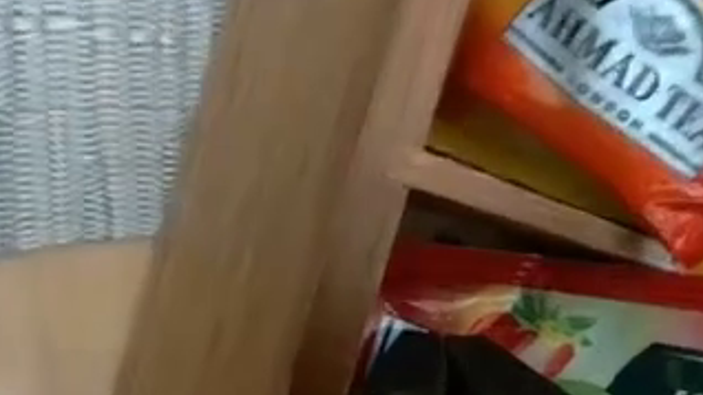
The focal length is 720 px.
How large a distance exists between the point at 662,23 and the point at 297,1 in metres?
0.043

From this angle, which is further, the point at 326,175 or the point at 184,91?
the point at 184,91

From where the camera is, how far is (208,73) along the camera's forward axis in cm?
10.6

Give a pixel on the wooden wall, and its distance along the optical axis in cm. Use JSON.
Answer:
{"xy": [301, 157], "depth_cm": 8.4}

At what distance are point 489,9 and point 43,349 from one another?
0.254 feet

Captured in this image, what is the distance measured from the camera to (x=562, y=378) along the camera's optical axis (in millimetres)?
93

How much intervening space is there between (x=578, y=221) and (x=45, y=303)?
0.074m

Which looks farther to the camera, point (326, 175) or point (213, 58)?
point (213, 58)

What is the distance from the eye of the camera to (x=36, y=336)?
103 mm

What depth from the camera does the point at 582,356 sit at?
93 millimetres

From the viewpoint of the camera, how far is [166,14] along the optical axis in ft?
0.346

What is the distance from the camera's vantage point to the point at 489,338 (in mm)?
95

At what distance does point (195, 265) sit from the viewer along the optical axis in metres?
0.098

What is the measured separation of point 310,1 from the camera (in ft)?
0.292

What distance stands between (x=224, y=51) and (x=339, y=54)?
2.8 centimetres

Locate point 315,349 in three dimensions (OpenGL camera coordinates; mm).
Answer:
(-4, -17, -79)

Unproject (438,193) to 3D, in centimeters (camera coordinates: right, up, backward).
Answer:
(1.0, 0.0, -8.0)
